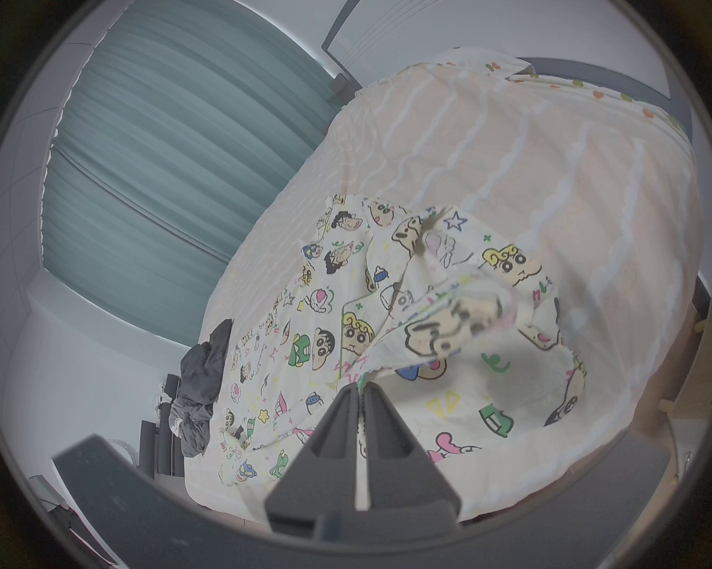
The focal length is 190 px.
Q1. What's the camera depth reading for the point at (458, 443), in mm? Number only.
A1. 94

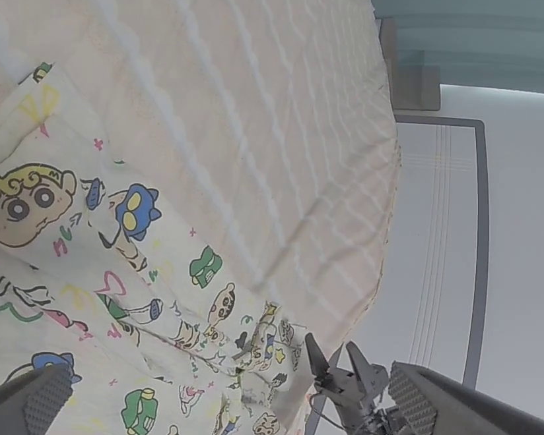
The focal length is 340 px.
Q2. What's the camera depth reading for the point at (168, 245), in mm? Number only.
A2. 271

